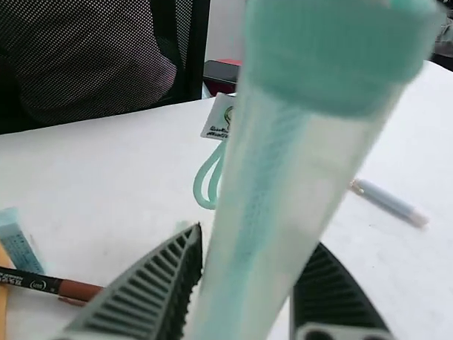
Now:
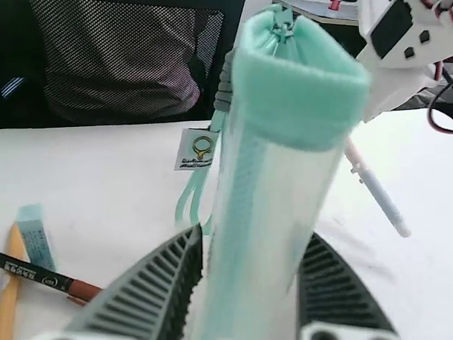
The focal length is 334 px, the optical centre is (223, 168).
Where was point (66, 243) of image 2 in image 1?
[52, 244]
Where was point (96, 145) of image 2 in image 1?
[74, 141]
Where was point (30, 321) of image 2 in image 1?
[23, 327]
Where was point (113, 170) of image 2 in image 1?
[93, 164]
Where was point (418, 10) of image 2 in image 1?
out of view
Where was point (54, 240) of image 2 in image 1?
[39, 243]
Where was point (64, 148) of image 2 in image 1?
[41, 148]
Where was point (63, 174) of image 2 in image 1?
[42, 175]
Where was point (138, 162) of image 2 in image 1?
[118, 152]
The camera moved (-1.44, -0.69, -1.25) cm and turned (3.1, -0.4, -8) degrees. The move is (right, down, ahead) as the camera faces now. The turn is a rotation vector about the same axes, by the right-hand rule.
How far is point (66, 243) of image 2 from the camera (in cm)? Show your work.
Match in image 1: (52, 244)
Lens distortion: small
Without the rotation = (52, 244) rotated by (-3.1, 0.4, 8) degrees = (43, 238)
Parallax in x = 43 − 66 = -23 px
Pixels from centre = 43 − 223 = -180 px
Depth = (focal length × move right − pixels from centre × move ahead) / parallax = (334 × (-1.44) − (-180) × (-1.25)) / (-23) = (-480.96 − 225) / (-23) = -705.96 / (-23) = 30.7 cm
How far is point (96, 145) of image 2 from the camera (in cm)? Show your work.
Match in image 1: (74, 141)
Lens distortion: small
Without the rotation = (74, 141) rotated by (-3.1, 0.4, 8) degrees = (81, 139)
Parallax in x = 81 − 96 = -15 px
Pixels from centre = 81 − 223 = -142 px
Depth = (focal length × move right − pixels from centre × move ahead) / parallax = (334 × (-1.44) − (-142) × (-1.25)) / (-15) = (-480.96 − 177.5) / (-15) = -658.46 / (-15) = 43.9 cm
